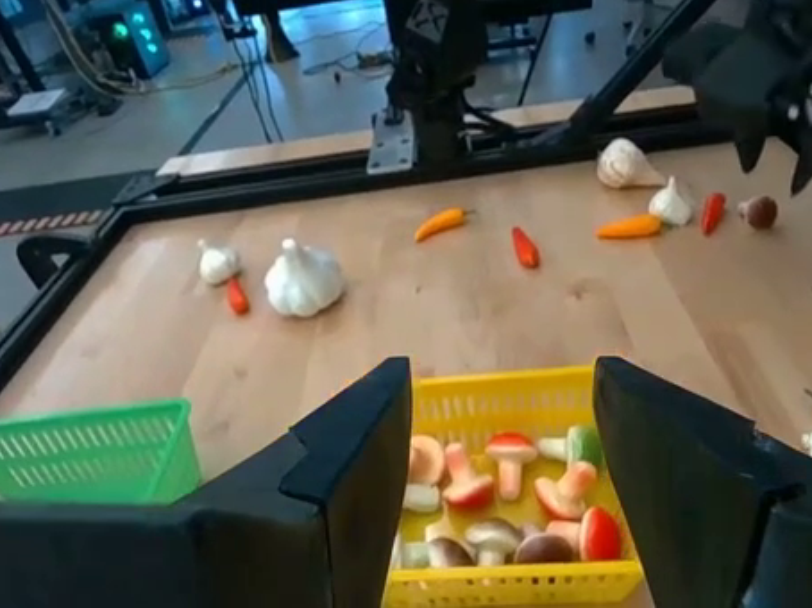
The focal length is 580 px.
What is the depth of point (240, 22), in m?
1.148
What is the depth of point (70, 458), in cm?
35.2
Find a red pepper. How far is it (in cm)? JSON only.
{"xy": [523, 244], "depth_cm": 50.1}
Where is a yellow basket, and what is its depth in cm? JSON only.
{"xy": [533, 403], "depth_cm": 32.3}
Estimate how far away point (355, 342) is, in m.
0.445
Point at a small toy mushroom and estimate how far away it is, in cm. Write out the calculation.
Position in the image: (510, 449)
Opposite edges: (506, 433), (521, 484)
Apparent size = √((521 − 506)² + (484 − 433)²) = 53 px
True size ≈ 2.8 cm
Depth = focal length × true size ÷ apparent size = 580 × 2.8 ÷ 53 = 30.6 cm
